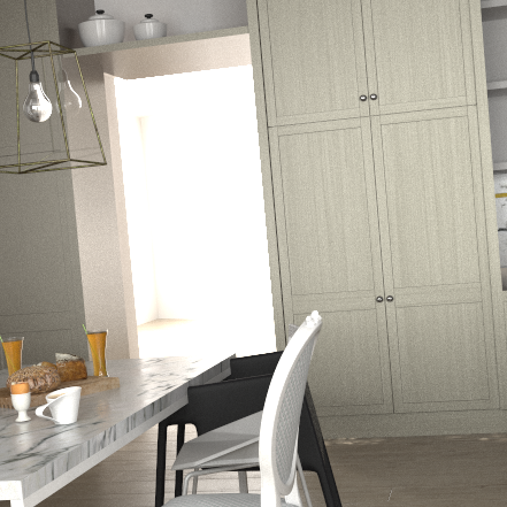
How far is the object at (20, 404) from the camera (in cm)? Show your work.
Edge pixels: (18, 382), (24, 422)
Real size ≈ 10.3 cm
Size in pixels = sqrt((24 - 18)^2 + (422 - 382)^2) = 40 px
Focal length ≈ 1020 px
Depth = focal length * real size / size in pixels = 1020 * 10.3 / 40 = 262.6 cm
